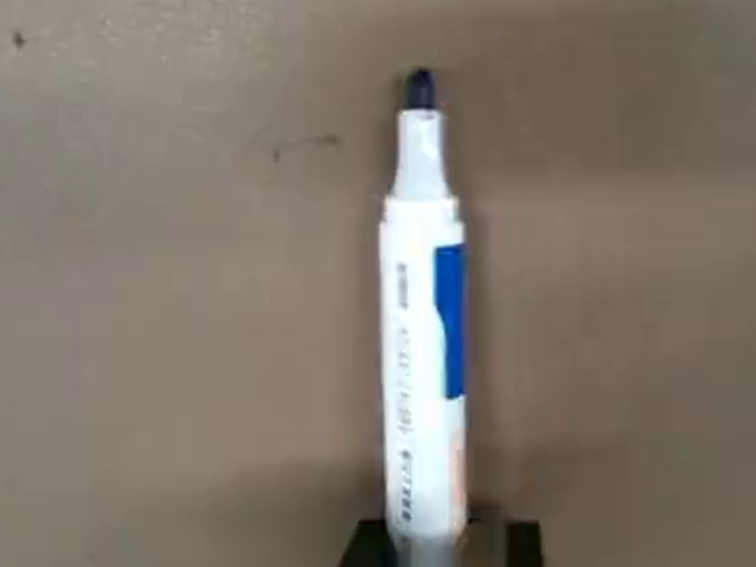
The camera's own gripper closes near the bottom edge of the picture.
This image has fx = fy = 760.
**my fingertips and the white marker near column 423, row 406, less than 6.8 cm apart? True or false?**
True.

